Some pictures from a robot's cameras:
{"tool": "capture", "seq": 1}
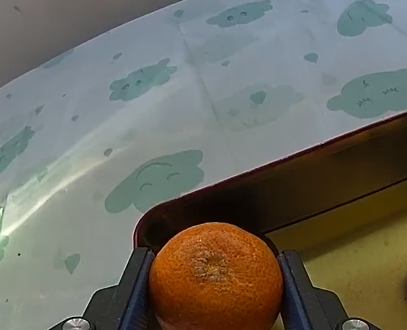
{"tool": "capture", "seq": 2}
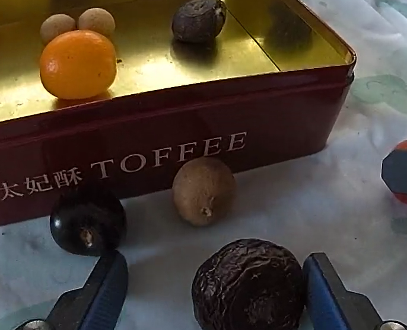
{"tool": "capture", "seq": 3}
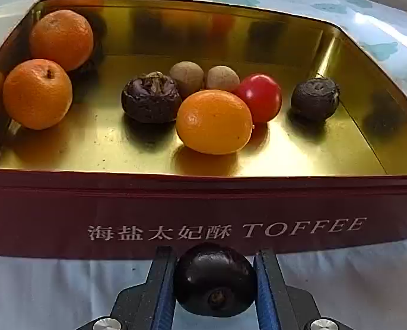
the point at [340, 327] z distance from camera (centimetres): 7.7
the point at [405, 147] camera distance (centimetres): 19.7
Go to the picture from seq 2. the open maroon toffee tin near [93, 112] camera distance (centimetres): 10.8
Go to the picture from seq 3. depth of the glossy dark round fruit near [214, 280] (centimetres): 11.1
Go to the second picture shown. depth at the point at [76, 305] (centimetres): 8.6
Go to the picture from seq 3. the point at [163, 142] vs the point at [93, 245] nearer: point at [93, 245]
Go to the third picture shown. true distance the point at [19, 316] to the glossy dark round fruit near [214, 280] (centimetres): 8.1
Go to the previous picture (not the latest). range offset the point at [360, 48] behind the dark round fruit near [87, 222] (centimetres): 13.3
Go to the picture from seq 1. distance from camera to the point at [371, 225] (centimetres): 16.2
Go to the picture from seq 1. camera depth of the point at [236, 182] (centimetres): 14.7
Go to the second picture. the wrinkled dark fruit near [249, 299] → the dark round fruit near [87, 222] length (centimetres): 5.8
